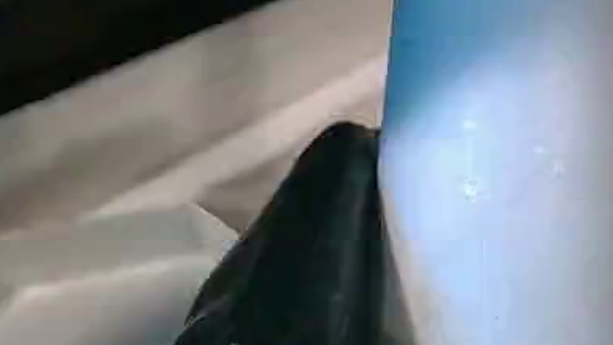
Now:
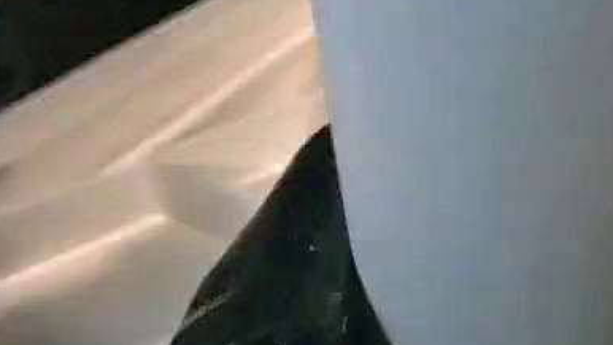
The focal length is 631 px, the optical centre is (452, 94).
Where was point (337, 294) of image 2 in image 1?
on the gripper
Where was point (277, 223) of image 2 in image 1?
on the gripper
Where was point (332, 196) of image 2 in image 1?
on the gripper
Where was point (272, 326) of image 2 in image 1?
on the gripper
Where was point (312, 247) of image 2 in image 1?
on the gripper
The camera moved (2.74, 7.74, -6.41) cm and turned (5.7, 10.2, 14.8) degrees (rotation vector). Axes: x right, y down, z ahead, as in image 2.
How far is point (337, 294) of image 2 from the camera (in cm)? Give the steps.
Match in image 1: it moves with the camera, so can't triangulate
Depth ~ 6.7 cm
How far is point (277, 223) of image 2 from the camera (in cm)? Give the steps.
Match in image 1: it moves with the camera, so can't triangulate
Depth ~ 7.2 cm
